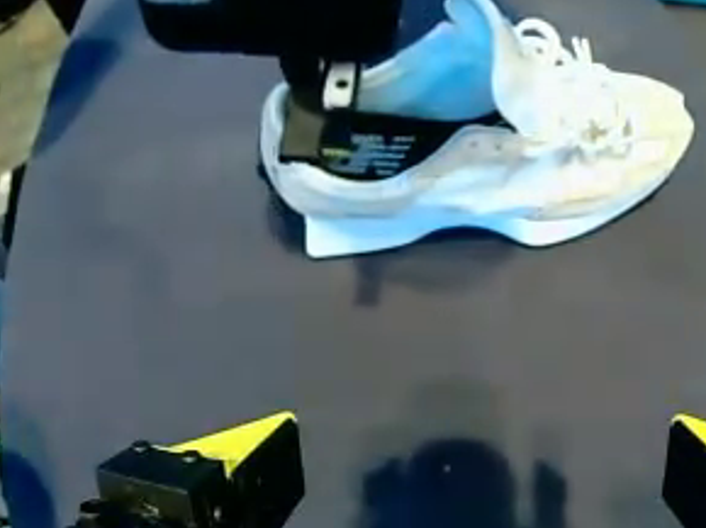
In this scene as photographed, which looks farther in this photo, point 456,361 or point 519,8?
point 519,8

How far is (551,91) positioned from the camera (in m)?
0.264

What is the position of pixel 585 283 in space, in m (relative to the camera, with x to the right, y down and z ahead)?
(0.155, 0.014, 0.320)

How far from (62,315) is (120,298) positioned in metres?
0.069

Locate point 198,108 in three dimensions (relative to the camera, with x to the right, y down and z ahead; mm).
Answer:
(-141, -132, 425)

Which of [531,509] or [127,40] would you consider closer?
[531,509]

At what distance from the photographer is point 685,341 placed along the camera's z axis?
293 millimetres

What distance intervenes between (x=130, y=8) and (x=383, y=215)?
1.390 ft

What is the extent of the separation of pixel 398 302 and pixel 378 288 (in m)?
0.017

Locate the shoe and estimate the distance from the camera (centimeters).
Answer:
(510, 137), 24.7 centimeters

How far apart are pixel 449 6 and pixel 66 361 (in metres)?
0.387

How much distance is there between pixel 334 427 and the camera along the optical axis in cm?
32.6

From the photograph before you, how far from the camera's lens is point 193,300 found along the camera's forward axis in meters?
0.372

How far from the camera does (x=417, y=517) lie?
0.299 metres

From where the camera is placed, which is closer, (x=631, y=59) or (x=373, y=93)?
(x=373, y=93)

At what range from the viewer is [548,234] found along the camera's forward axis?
31.9cm

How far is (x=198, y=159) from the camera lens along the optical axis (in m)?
0.408

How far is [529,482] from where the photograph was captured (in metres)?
0.291
